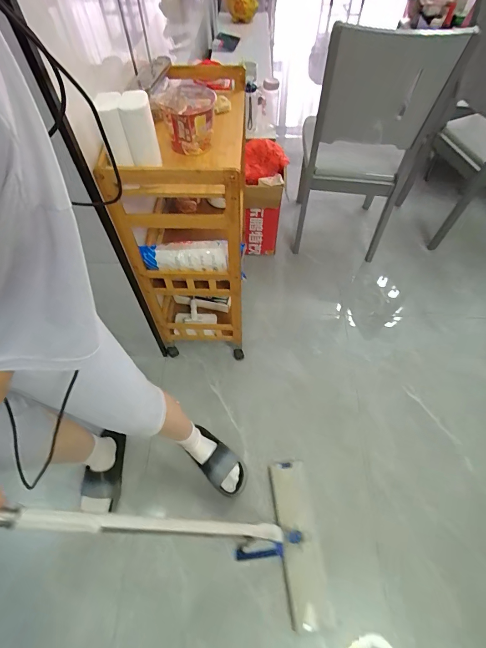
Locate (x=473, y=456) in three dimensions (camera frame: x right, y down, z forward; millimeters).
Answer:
(835, 481, 1186)

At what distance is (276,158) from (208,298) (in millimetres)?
656

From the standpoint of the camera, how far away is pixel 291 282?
177.6 cm

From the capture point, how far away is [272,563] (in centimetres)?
92.5

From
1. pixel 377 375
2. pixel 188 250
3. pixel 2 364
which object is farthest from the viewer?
pixel 377 375

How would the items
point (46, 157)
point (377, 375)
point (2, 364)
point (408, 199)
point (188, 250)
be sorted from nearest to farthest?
point (46, 157), point (2, 364), point (188, 250), point (377, 375), point (408, 199)

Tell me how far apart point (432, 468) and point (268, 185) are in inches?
48.73

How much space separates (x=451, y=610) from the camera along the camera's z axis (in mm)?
1001

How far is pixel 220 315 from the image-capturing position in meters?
1.318

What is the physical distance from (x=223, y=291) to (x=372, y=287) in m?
0.887

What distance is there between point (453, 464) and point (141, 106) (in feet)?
4.720

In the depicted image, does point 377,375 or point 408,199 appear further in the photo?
point 408,199

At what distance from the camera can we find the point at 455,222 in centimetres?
165.6

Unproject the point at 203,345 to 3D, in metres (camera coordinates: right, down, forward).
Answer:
(-0.164, 0.088, 1.361)

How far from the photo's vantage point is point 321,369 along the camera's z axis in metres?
1.328

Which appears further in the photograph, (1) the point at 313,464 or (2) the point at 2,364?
(1) the point at 313,464

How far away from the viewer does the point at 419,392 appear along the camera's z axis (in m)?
1.286

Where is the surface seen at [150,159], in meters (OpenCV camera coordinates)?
(-0.188, -0.335, 0.666)

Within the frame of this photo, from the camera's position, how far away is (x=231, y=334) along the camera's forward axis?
1215mm

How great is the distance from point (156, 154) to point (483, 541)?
150.6 cm

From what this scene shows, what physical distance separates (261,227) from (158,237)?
534 millimetres

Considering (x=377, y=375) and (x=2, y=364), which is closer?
(x=2, y=364)

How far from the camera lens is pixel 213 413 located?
3.992 feet
